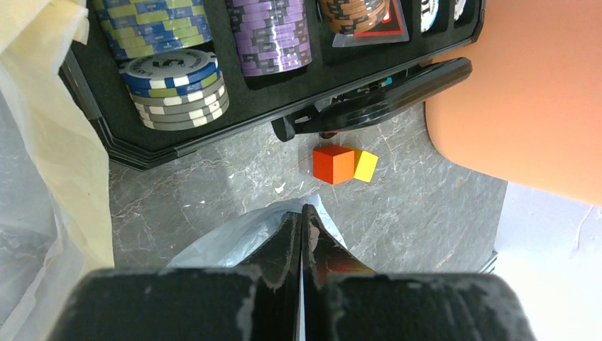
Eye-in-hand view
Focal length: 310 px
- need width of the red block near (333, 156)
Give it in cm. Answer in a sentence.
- In reality, the red block near (333, 156) is 3.5 centimeters wide.
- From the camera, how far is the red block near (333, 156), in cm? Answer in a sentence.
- From where the picture was taken, the red block near (333, 156) is about 24.7 centimeters away.
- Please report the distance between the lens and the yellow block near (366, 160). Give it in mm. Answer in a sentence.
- The distance between the lens and the yellow block near (366, 160) is 274 millimeters.
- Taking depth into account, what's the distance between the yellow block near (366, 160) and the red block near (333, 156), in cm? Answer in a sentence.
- The actual distance between the yellow block near (366, 160) and the red block near (333, 156) is close to 4.2 centimeters.
